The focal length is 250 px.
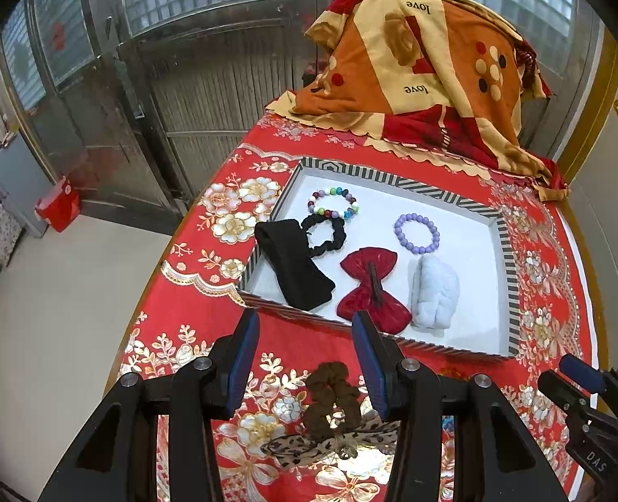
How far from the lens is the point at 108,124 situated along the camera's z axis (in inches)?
31.72

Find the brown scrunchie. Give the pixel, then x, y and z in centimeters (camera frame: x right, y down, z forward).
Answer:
(333, 399), at (2.3, 13.7, 20.6)

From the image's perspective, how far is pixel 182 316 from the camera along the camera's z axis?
0.267 metres

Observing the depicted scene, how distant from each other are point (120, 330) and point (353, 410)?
1.380 m

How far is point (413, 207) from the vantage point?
1.165 feet

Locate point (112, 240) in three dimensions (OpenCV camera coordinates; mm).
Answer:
(-1340, -82, 1349)

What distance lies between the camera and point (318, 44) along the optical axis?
54.8cm

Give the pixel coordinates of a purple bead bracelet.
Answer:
(417, 234)

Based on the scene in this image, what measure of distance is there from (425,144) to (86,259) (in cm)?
198.7

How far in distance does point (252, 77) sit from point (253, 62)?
0.180ft

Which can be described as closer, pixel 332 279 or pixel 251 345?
pixel 251 345

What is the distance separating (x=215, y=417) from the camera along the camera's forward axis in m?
0.062

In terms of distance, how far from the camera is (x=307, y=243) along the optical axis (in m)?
0.290

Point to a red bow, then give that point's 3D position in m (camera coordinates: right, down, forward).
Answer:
(374, 288), at (0.070, 0.040, 0.264)

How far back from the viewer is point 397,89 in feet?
1.491

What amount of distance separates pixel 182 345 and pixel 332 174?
31.4cm

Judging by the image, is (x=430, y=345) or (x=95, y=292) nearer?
(x=430, y=345)

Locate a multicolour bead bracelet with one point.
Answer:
(333, 202)

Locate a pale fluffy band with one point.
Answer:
(435, 292)

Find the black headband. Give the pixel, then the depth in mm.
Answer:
[291, 267], 257 mm

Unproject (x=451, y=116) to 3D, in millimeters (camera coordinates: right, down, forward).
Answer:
(325, -308, 452)

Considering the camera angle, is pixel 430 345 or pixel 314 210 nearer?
pixel 430 345

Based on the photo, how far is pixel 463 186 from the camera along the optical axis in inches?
15.60
